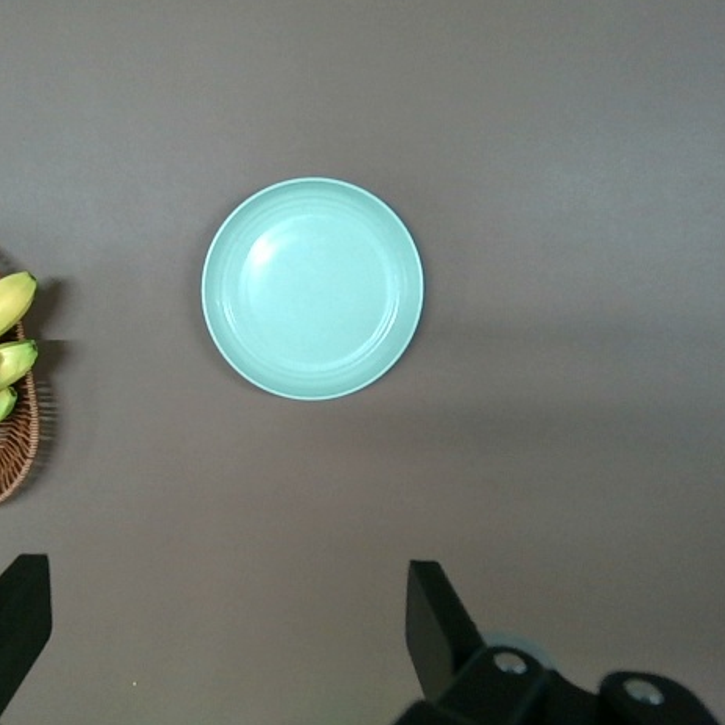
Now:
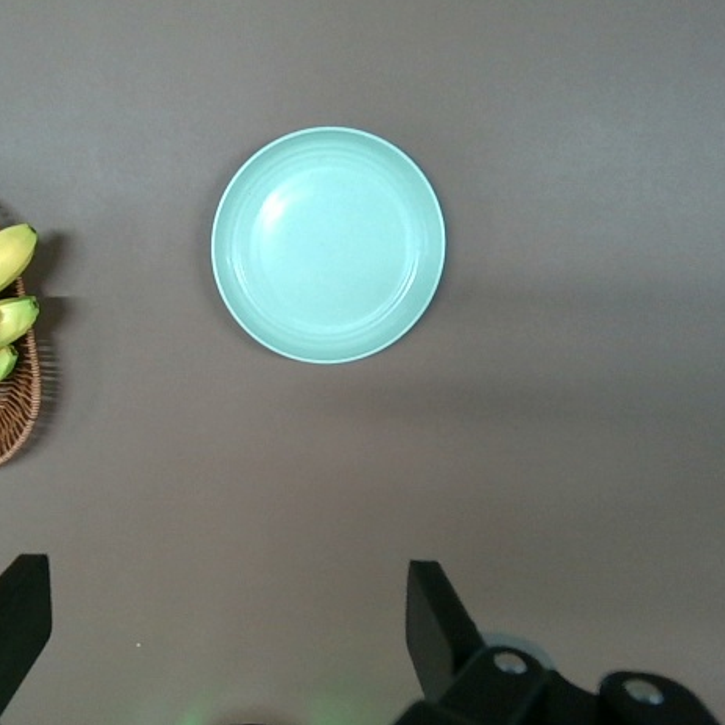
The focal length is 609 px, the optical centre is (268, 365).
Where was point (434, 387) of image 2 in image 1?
[418, 421]
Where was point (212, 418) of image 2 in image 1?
[204, 455]
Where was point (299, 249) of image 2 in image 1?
[286, 292]
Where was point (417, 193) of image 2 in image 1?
[395, 237]
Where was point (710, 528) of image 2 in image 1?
[694, 555]
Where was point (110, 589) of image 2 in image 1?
[106, 627]
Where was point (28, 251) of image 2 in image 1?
[28, 297]
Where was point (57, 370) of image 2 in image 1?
[55, 410]
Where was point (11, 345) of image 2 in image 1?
[11, 386]
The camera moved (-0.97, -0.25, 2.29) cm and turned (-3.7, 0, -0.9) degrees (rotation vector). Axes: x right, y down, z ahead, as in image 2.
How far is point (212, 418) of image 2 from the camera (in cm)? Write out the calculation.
Same point in image 1: (204, 455)
Lens distortion: small
Without the rotation = (204, 455) rotated by (3.7, 0, 0.9) degrees = (203, 414)
Shift in x = 203 - 212 = -9 px, too small to triangulate
Depth ≈ 58.3 cm
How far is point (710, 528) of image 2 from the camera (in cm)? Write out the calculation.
Same point in image 1: (694, 555)
Lens distortion: small
Without the rotation = (694, 555) rotated by (3.7, 0, 0.9) degrees = (684, 519)
Shift in x = 684 - 710 = -26 px
Pixels from centre = 684 - 268 = 416 px
Depth = (focal length · move right - pixels from centre · move ahead) / shift = (609 · (-0.97) - 416 · 2.29) / (-26) = (-590.73 - 952.64) / (-26) = -1543.37 / (-26) = 59.4 cm
